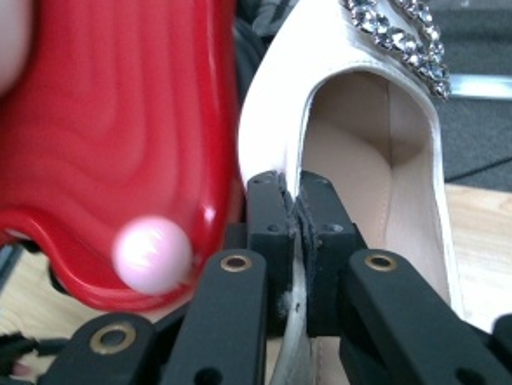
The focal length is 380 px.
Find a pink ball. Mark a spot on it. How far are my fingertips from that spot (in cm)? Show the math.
Where the fingertips would meet: at (285, 204), depth ≈ 11.2 cm
Pink ball: at (152, 248), depth ≈ 15.3 cm
Ahead = object depth - fingertip depth = 15.3 - 11.2 = 4.1 cm
Right of the fingertips ≈ -5.0 cm
Down from the fingertips ≈ 2.0 cm
Distance = √(ahead² + right² + down²) = √(4.1² + (-5.0)² + 2.0²) = 6.8 cm
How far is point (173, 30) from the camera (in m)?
0.185
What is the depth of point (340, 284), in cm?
7.9
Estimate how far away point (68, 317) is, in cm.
57.3
